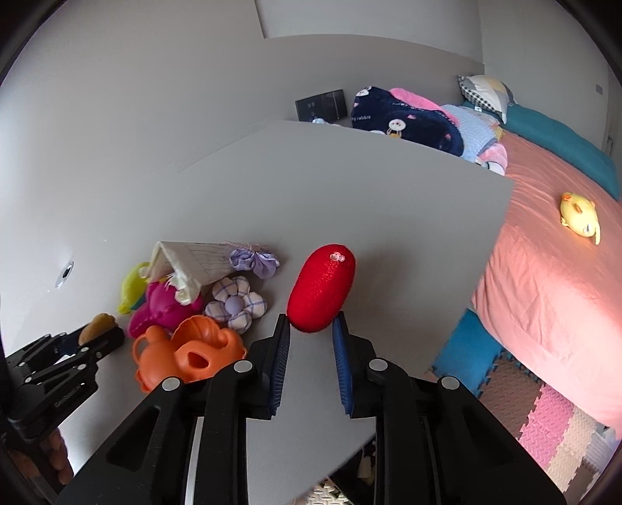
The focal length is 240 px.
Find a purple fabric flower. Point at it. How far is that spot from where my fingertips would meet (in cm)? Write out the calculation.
Where the fingertips would meet: pixel (312, 327), depth ~ 12.9 cm
Purple fabric flower: pixel (255, 260), depth ~ 17.3 cm
Forward = object depth - fingertip depth = 17.3 - 12.9 = 4.4 cm
Right of the fingertips ~ -4.2 cm
Down from the fingertips ~ -3.7 cm
Distance = sqrt(forward**2 + right**2 + down**2) = sqrt(4.4**2 + (-4.2)**2 + (-3.7)**2) = 7.1 cm
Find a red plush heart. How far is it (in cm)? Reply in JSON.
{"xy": [321, 286], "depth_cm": 10.5}
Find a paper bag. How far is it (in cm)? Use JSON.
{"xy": [190, 264], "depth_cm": 13.1}
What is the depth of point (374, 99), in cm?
50.3
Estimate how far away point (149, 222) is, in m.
0.29
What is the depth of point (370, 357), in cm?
8.4
